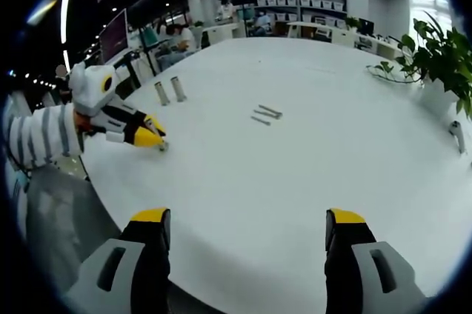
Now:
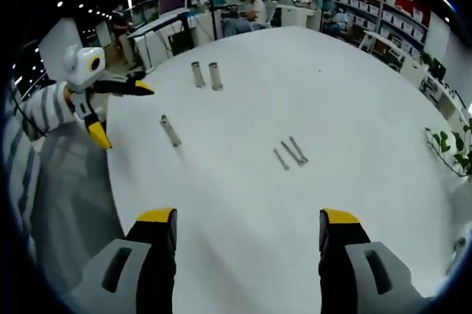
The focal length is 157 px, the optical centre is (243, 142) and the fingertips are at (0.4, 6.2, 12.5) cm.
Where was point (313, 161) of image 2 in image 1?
[285, 113]
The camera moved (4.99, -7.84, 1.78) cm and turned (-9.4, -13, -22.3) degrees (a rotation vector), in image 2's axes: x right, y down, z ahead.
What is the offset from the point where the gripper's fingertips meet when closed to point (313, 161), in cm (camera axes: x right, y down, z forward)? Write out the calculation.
Match in image 1: (285, 113)
Lens distortion: small
Corrected for the turn = (285, 113) rotated by (9.4, 13, 22.3) degrees = (343, 110)
Parallax in y = 110 − 161 = -51 px
Pixels from centre = 110 − 142 = -32 px
Depth = (focal length × move down − pixels from centre × move ahead) ÷ parallax = (157 × (-7.84) − (-32) × 1.78) ÷ (-51) = (-1230.88 − (-56.96)) ÷ (-51) = -1173.92 ÷ (-51) = 23.0 cm
Right of the camera ≈ 10.9 cm
Down from the camera ≈ 2.9 cm
Offset = (right, down, depth) − fingertips = (10.9, 2.9, 23.0) − (0.4, 6.2, 12.5) = (10.5, -3.3, 10.5) cm
If I closed now, would that point be between the fingertips? no
